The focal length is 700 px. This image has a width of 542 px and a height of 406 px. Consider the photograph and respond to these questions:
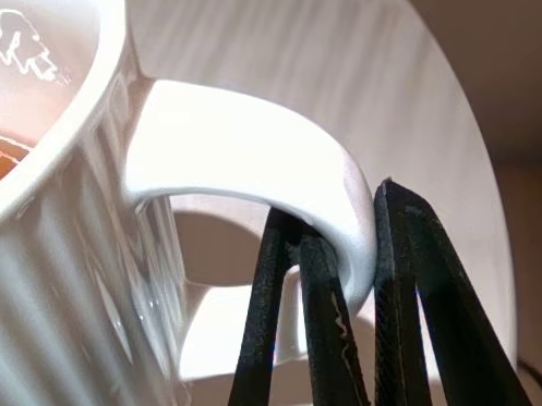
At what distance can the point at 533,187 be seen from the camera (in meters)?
0.687

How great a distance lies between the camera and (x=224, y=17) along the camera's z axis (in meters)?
0.370

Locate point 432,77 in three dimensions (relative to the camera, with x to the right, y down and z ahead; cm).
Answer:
(8.0, -6.2, 35.2)

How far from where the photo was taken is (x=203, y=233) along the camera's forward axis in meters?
0.308

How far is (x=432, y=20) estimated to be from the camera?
23.23 inches

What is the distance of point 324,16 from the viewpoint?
0.372 metres

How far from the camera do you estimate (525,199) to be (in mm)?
678

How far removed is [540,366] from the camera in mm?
594

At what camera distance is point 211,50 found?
0.359 metres

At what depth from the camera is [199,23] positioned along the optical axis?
1.207 feet
